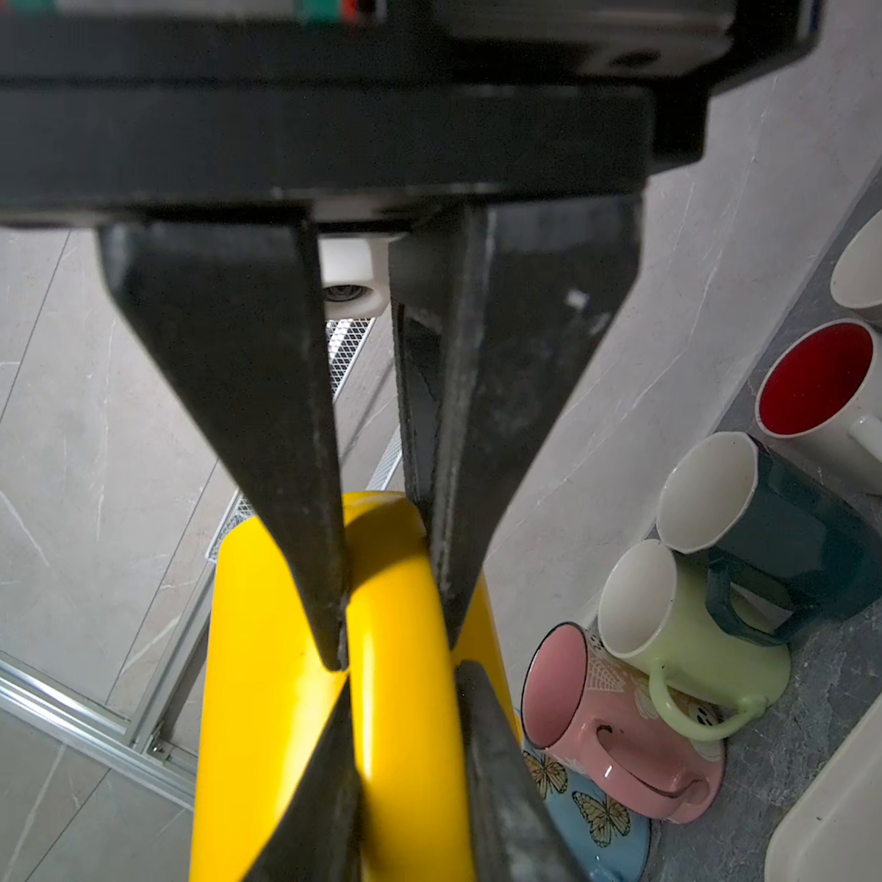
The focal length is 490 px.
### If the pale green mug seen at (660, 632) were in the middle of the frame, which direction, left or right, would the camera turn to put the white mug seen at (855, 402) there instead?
Right.

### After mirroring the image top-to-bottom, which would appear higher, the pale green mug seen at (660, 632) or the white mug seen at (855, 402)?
The pale green mug.

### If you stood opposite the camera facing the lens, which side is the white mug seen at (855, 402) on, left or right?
Left.

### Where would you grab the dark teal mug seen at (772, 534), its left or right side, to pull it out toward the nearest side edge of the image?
Right.

